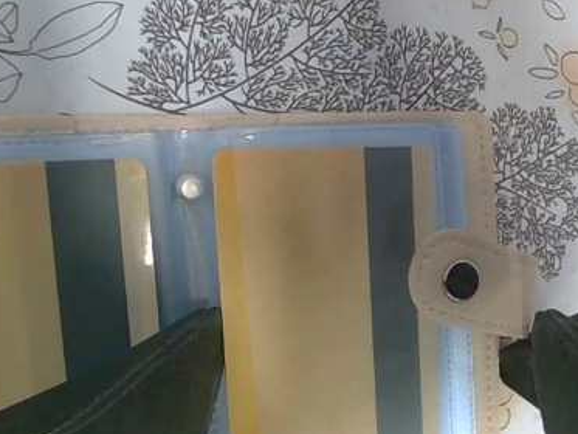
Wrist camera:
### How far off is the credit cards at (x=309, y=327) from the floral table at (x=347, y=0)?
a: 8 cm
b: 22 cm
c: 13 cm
a

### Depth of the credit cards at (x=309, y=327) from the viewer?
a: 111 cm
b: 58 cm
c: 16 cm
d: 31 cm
c

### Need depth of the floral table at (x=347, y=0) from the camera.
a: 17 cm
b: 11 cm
a

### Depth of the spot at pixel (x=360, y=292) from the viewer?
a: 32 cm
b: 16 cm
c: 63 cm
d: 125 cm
b

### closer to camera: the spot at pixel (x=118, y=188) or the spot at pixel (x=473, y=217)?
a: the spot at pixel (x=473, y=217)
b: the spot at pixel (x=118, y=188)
b

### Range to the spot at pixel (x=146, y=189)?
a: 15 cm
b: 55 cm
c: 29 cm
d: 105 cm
a

